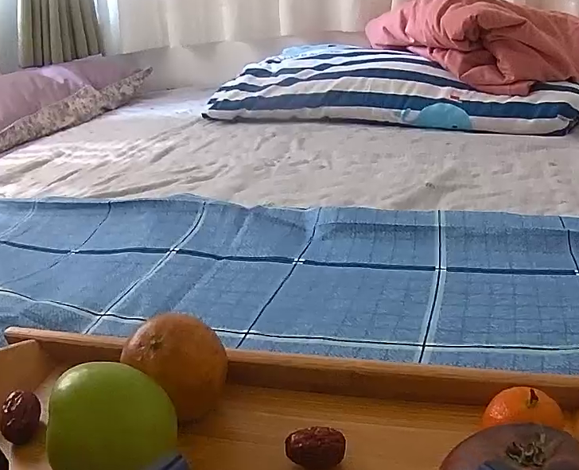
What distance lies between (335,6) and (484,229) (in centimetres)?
120.0

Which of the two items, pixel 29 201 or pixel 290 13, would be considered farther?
pixel 290 13

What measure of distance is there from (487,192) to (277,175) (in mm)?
261

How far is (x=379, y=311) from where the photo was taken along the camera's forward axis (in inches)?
15.24

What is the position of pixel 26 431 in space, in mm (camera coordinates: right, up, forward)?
(-138, -96, 273)

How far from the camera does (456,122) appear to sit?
3.114 ft

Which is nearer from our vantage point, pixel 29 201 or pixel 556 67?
pixel 29 201

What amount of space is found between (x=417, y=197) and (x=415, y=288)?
229 millimetres

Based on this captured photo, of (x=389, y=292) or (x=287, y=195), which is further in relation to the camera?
(x=287, y=195)

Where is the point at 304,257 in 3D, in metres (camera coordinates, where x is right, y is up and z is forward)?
(0.012, -0.018, 0.474)

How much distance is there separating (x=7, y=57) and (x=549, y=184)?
1475mm

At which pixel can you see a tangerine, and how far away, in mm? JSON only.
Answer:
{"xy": [522, 408], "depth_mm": 235}

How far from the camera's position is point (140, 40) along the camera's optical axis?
168.3 centimetres

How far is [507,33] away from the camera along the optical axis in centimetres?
92.1

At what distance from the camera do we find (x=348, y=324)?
1.230ft

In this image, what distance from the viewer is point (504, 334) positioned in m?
0.350

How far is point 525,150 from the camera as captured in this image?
0.816 meters

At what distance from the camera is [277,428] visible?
27.6 centimetres
